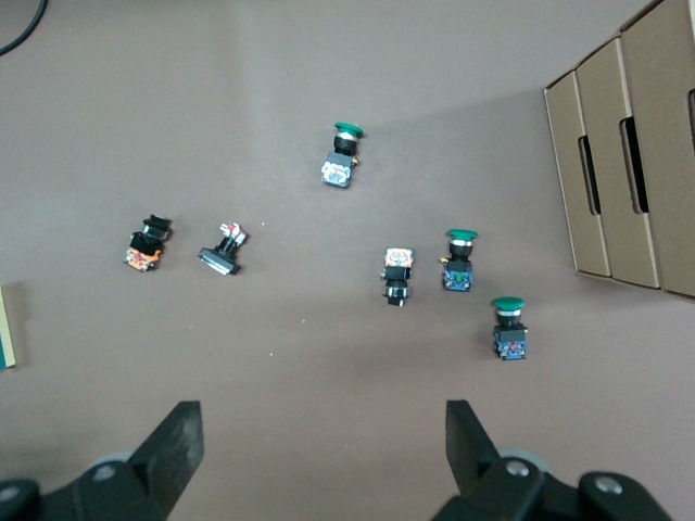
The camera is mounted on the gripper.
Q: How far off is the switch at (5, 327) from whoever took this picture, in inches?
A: 24.0 inches.
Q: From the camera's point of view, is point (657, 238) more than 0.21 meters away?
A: Yes.
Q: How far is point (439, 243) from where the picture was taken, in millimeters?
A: 562 millimeters.
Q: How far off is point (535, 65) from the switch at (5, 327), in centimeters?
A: 82.4 centimeters.
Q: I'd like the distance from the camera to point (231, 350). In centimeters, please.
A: 59.5 centimeters.
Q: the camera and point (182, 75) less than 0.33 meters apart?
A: No.
